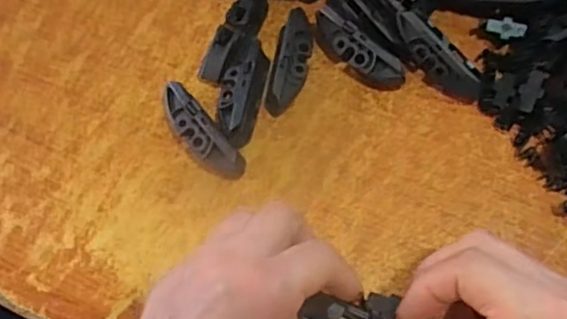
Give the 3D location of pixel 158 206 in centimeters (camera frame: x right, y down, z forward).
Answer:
(-7.4, 2.8, 35.6)

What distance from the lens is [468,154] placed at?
0.37 m

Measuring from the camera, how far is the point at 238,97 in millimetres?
368

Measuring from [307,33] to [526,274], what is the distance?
0.690ft

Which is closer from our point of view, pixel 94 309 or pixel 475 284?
pixel 475 284

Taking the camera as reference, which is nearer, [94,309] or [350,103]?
[94,309]

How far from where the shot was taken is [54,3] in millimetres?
423

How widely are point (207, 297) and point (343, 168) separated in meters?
0.14

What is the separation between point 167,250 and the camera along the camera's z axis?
0.34 metres

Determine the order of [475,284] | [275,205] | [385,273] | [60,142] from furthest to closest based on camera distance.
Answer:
[60,142] → [385,273] → [275,205] → [475,284]

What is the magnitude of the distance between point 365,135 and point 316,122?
0.105 feet

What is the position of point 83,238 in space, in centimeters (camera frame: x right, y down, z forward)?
(-11.5, 4.5, 34.7)

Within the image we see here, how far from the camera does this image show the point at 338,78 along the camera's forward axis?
39.5cm

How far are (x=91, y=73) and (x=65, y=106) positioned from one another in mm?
28

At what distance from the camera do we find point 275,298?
0.846 ft

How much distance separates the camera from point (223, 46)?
38.7 cm

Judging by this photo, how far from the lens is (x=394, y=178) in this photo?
1.191 feet

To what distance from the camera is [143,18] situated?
418 millimetres

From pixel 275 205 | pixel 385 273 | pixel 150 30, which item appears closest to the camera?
pixel 275 205

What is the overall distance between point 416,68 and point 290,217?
6.03 inches

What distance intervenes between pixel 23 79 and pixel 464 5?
29.6 cm

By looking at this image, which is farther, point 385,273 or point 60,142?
point 60,142

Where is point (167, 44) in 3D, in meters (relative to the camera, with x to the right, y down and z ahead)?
(-0.077, -0.076, 0.408)
